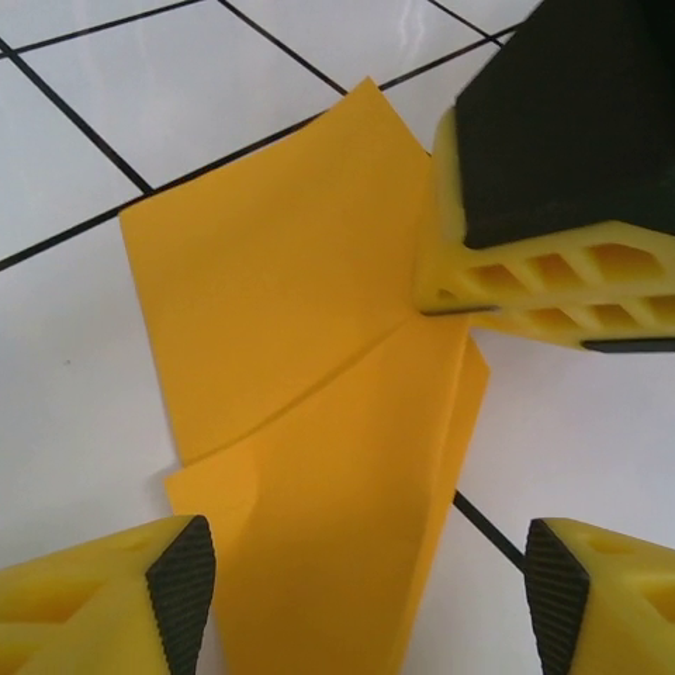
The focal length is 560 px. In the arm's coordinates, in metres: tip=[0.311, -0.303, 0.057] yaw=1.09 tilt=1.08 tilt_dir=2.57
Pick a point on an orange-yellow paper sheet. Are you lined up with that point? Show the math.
Orange-yellow paper sheet: pixel (322, 401)
Going straight down, the gripper lands at: (336, 596)
Offset right in the picture ≈ -0.006 m
Offset up in the picture ≈ 0.050 m
Picture right, in the arm's axes = (cos(yaw), sin(yaw)) = (cos(1.09), sin(1.09)) = (0.462, 0.887)
Picture up, in the arm's axes = (-sin(yaw), cos(yaw)) = (-0.887, 0.462)
Move = offset right · picture right + offset up · picture up = -0.006 · (0.462, 0.887) + 0.050 · (-0.887, 0.462) = (-0.047, 0.018) m
New position = tip + move = (0.311, -0.303) + (-0.047, 0.018) = (0.264, -0.285) m
Distance to move = √((-0.047)² + 0.018²) = 0.050 m
Lined up (within 0.02 m)? 0.050 ≥ 0.02, so no
